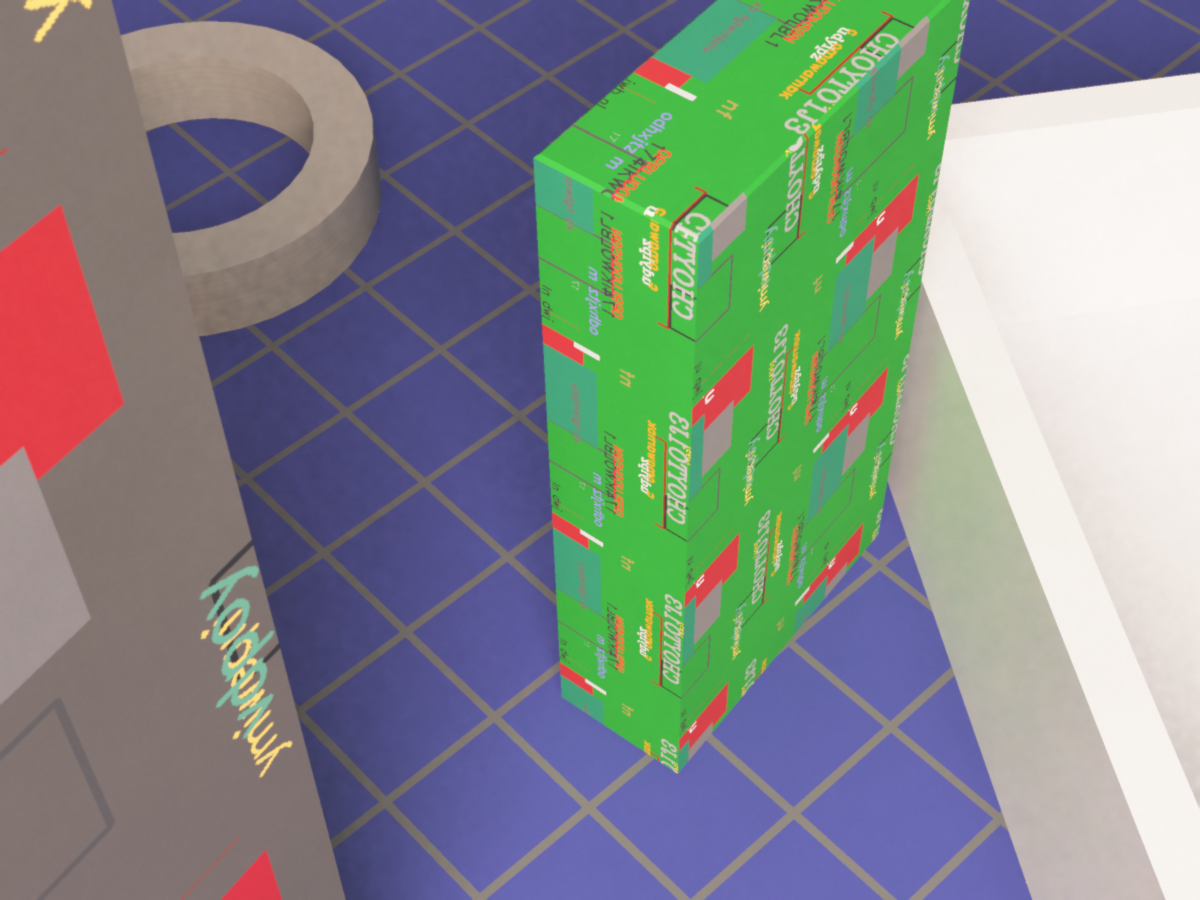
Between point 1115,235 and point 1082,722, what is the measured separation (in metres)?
0.180

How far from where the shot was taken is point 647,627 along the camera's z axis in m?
0.404

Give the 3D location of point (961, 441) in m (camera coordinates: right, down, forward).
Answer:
(0.081, -0.002, 0.425)

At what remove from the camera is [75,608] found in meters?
0.218

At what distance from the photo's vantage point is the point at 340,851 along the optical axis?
1.412ft

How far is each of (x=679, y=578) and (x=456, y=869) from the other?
96mm

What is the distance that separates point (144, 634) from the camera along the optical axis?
23.3 cm

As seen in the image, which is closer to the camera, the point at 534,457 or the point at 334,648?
the point at 334,648

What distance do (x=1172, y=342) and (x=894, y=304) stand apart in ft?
0.494

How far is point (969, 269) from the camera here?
440mm

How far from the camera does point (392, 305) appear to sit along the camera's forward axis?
0.538 metres

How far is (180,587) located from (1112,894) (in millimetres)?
213

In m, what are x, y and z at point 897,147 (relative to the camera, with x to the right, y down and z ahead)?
(0.057, -0.058, 0.361)

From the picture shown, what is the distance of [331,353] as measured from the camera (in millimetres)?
527

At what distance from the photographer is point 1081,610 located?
37.9 centimetres

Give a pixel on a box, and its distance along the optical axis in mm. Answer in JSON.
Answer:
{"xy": [731, 340], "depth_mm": 339}

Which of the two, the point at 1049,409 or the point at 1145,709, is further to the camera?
the point at 1049,409

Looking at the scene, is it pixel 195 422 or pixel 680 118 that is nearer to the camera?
pixel 195 422
